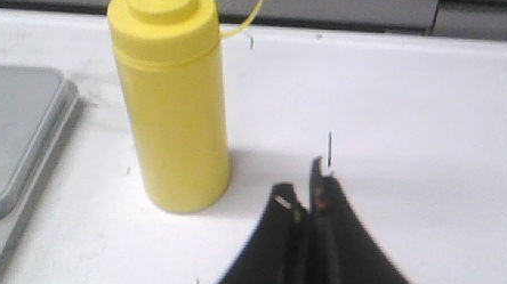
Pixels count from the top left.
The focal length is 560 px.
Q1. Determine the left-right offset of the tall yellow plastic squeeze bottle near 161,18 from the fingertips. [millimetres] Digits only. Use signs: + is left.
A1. 77

